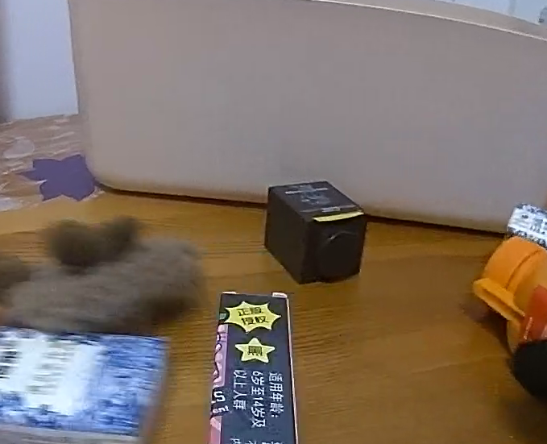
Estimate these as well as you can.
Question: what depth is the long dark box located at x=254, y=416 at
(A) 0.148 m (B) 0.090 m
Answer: (A) 0.148 m

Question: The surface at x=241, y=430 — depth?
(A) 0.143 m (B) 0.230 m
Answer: (A) 0.143 m

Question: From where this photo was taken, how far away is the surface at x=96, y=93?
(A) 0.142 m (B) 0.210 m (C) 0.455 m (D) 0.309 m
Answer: (D) 0.309 m

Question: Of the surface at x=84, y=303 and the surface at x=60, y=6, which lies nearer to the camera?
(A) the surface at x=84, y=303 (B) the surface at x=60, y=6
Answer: (A) the surface at x=84, y=303

